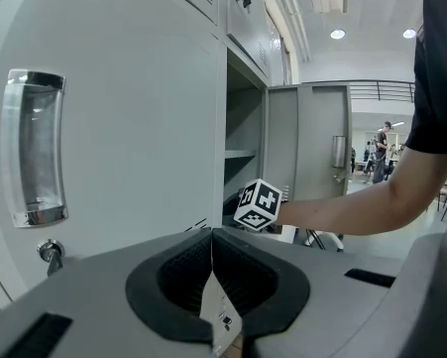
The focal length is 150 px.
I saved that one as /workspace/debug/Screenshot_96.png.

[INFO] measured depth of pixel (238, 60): 10.4 inches.
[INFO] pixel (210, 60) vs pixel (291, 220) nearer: Pixel (210, 60).
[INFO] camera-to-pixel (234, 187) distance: 24.3 inches.
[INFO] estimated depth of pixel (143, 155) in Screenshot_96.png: 5.2 inches.
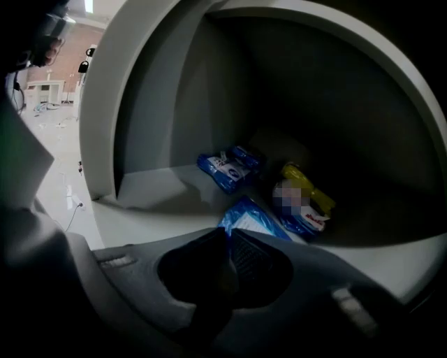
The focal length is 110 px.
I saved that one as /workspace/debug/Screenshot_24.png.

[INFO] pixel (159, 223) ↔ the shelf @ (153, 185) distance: 2.0 inches.
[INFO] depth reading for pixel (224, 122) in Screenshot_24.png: 7.5 inches.
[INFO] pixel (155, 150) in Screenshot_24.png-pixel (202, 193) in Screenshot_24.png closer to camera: Pixel (155, 150) in Screenshot_24.png.
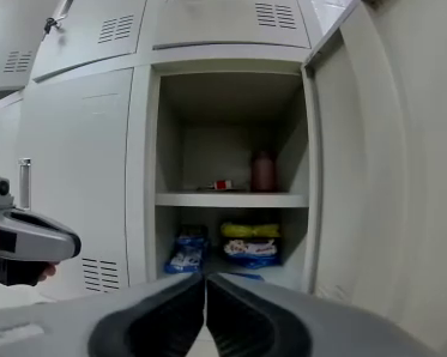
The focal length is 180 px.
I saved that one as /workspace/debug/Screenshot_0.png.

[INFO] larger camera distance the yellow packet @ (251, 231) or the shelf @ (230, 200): The yellow packet.
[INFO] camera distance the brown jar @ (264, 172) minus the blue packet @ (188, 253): 4.5 inches.
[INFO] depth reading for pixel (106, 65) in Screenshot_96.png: 3.1 inches.
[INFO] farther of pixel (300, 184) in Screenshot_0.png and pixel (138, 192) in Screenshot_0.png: Pixel (300, 184) in Screenshot_0.png.
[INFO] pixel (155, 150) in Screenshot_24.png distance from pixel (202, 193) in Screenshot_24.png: 3.5 inches.
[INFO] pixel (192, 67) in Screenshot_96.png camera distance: 6.4 inches.
